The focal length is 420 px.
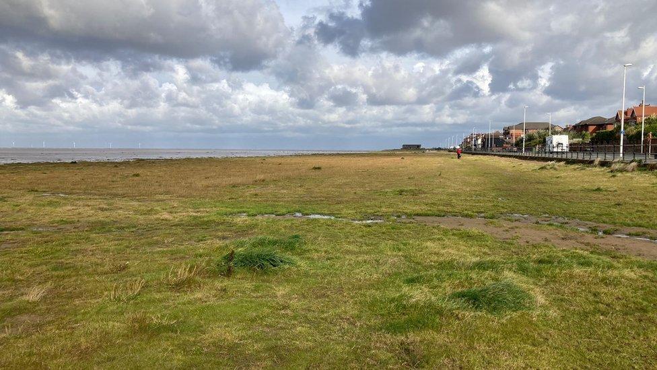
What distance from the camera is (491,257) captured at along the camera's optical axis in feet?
28.6

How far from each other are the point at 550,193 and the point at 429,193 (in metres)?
5.96

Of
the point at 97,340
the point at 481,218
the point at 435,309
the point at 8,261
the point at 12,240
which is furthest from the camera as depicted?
the point at 481,218

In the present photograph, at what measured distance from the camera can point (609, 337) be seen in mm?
4977

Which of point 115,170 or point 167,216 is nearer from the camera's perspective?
point 167,216

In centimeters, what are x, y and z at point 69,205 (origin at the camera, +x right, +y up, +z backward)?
(-1082, -84, -1742)

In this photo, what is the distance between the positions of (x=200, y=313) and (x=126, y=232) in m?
7.15

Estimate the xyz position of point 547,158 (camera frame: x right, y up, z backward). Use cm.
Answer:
(2846, 341, -5412)

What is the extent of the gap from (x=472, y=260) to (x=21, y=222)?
13812mm

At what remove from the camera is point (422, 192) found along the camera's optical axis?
21.9m

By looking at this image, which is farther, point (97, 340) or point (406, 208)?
point (406, 208)

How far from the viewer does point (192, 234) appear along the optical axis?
11.3 m

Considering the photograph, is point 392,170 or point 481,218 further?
point 392,170

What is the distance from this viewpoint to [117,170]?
45.1m

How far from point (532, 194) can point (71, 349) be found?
2083 cm

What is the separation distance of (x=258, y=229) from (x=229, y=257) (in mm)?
4214

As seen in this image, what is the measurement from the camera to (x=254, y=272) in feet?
24.6

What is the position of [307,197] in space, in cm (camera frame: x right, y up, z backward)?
(-104, -61, -2102)

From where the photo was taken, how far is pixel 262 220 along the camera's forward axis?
45.2ft

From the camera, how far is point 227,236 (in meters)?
11.1

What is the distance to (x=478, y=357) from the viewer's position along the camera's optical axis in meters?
4.54

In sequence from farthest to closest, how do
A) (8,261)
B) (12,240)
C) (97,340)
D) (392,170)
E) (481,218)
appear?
(392,170), (481,218), (12,240), (8,261), (97,340)

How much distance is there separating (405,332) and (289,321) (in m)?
1.50
